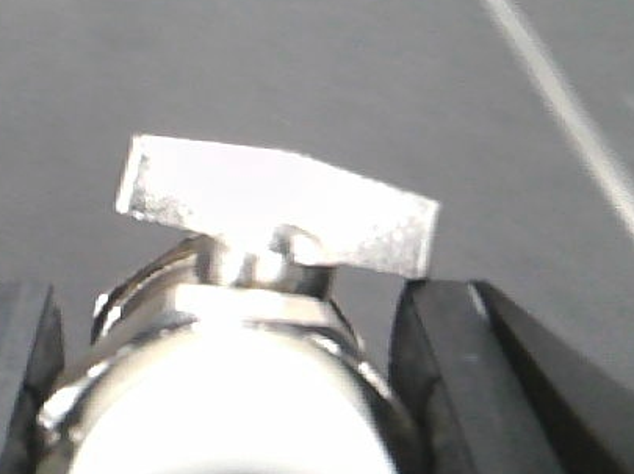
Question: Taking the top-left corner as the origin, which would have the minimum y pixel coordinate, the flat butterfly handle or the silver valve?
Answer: the flat butterfly handle

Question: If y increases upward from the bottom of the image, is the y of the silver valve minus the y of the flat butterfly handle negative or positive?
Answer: negative

